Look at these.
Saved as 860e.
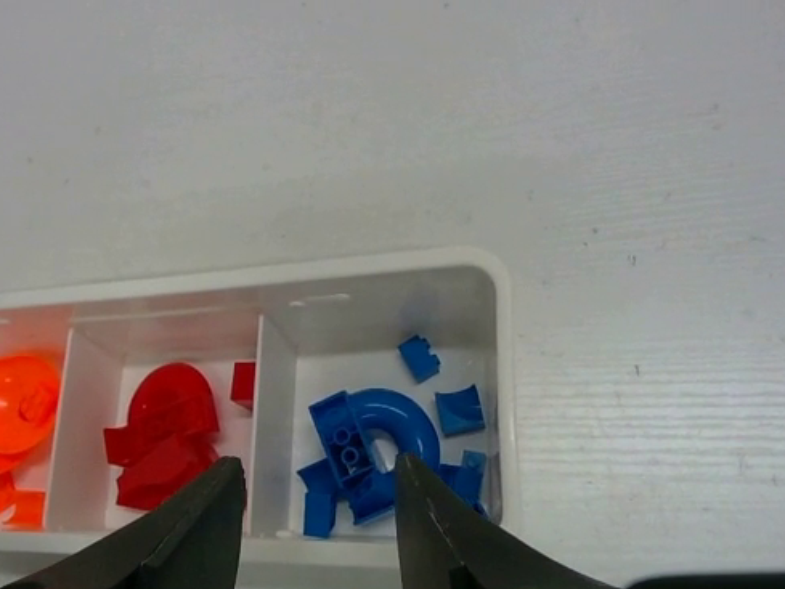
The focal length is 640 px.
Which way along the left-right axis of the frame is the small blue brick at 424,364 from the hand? right
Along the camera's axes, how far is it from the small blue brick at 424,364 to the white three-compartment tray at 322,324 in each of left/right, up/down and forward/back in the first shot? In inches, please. 1.6 to the left / 0.6 up / 0.0 back
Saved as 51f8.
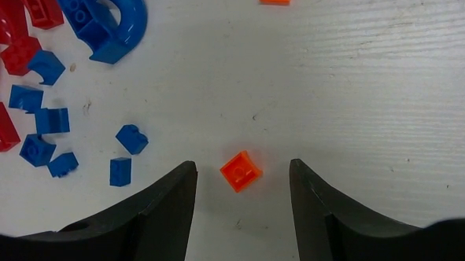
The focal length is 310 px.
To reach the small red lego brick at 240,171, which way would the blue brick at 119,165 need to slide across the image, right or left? right
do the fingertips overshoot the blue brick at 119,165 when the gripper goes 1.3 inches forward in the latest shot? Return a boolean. True
